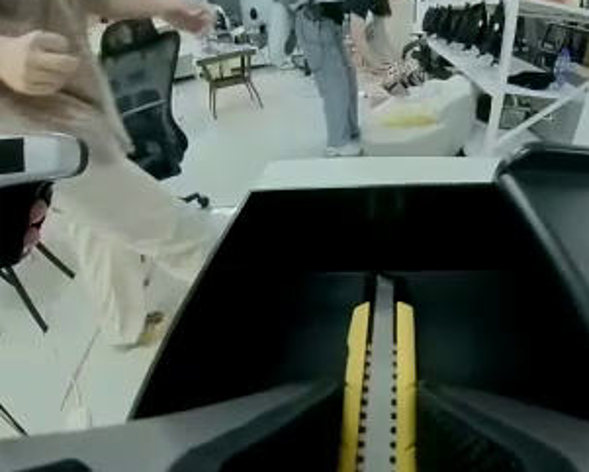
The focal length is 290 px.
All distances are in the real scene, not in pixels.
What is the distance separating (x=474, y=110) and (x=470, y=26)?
57.9 cm

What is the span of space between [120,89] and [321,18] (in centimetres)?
114.0

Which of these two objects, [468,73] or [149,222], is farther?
[468,73]

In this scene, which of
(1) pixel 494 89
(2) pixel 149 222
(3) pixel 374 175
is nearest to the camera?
(3) pixel 374 175

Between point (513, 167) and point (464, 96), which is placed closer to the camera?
point (513, 167)

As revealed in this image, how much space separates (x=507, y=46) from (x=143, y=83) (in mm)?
1691

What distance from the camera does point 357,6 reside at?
4.376 ft

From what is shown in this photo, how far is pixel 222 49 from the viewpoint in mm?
3048

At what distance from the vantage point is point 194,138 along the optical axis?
9.663ft

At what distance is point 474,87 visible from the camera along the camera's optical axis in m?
1.498

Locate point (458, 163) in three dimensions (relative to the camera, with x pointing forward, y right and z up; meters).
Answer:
(0.243, 0.151, 0.070)

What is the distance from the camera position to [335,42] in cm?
158.5

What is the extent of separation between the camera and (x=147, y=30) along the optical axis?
4.294ft

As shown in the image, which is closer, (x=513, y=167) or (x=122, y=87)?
(x=513, y=167)

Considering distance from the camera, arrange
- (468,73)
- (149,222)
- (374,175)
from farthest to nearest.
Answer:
(468,73) → (149,222) → (374,175)

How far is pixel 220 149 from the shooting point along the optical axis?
2.577 meters

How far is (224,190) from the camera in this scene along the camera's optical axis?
6.524ft

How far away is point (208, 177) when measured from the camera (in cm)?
219.4

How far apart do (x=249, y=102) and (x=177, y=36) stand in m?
2.493

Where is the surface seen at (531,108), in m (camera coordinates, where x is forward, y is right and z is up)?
(1.586, 1.655, 0.967)

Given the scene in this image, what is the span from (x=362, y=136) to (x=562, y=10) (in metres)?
1.380

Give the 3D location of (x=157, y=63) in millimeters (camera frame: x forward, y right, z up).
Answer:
(1351, -708, 823)

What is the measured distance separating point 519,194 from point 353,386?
0.314 ft
